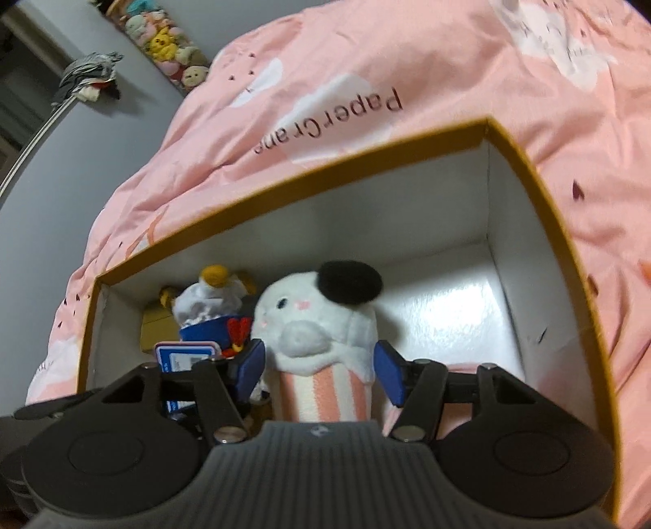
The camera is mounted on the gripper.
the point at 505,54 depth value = 20.1 centimetres
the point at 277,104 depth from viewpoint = 32.9 centimetres
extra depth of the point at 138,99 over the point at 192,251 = 111.0 centimetres
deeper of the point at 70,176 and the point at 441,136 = the point at 70,176
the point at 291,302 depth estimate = 16.0 centimetres
